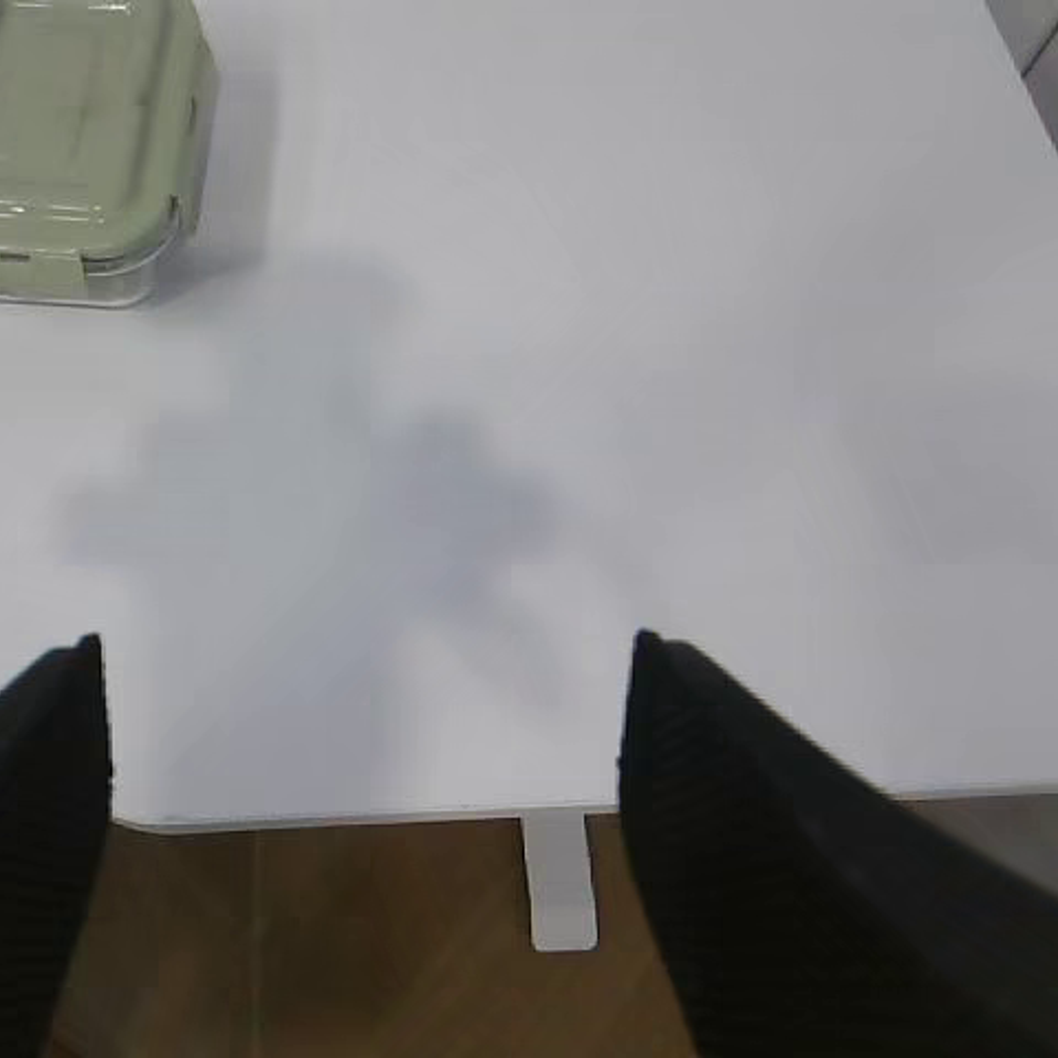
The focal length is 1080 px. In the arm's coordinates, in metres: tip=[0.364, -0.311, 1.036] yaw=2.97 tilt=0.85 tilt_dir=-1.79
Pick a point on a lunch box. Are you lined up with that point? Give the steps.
Lunch box: pixel (56, 144)
Going straight down, the gripper lands at: (294, 955)
Error right in the image ≈ -0.094 m
Error up in the image ≈ 0.248 m
Image right, in the arm's axes = (cos(yaw), sin(yaw)) = (cos(2.97), sin(2.97)) = (-0.985, 0.171)
Image up, in the arm's axes = (-sin(yaw), cos(yaw)) = (-0.171, -0.985)
Move = error right × image right + error up × image up = -0.094 × (-0.985, 0.171) + 0.248 × (-0.171, -0.985) = (0.050, -0.260) m
Goal = tip + move = (0.364, -0.311) + (0.050, -0.260) = (0.414, -0.571) m
Length of the move = √(0.050² + (-0.260)²) = 0.265 m
Lined up (within 0.02 m)? 0.265 ≥ 0.02, so no
